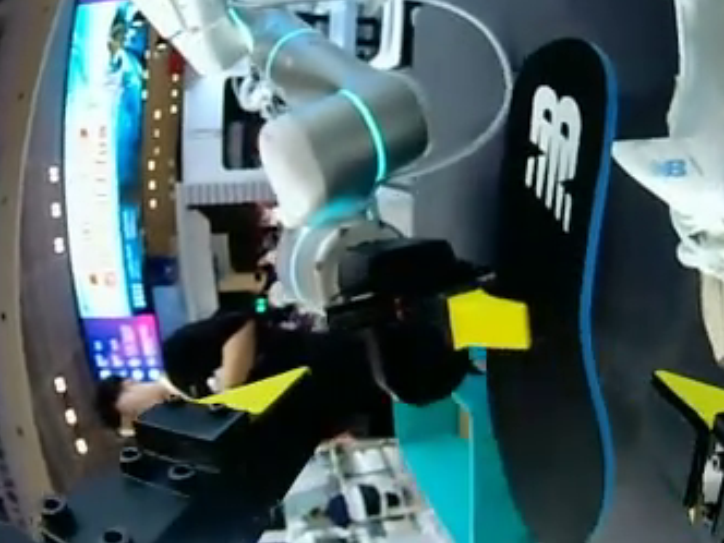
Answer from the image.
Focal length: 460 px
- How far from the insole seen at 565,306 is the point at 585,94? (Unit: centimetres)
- 8.5 centimetres
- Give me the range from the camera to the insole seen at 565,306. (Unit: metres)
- 0.172 metres
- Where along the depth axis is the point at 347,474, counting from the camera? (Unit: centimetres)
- 502.2 centimetres
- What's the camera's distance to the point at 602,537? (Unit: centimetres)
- 47.5 centimetres
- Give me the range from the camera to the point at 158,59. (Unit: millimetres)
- 5548 millimetres
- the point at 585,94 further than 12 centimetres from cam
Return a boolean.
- true
